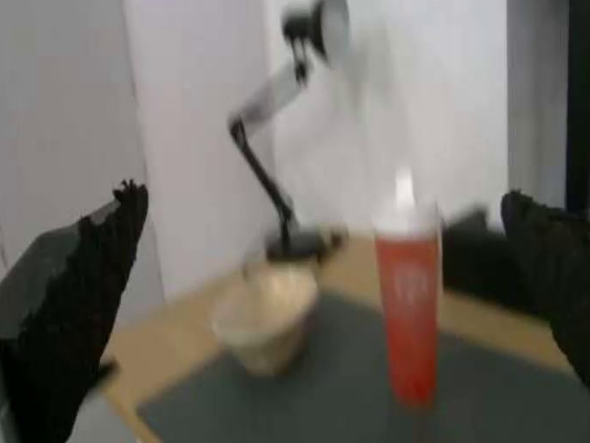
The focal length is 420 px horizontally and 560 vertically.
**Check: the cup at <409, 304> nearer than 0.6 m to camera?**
yes

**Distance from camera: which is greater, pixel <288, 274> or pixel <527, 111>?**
pixel <527, 111>

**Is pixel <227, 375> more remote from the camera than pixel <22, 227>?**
no

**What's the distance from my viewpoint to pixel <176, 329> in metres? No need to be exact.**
approx. 0.77 m

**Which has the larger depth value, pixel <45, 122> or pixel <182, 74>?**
pixel <182, 74>

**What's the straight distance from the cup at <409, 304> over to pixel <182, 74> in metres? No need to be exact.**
approx. 0.92 m

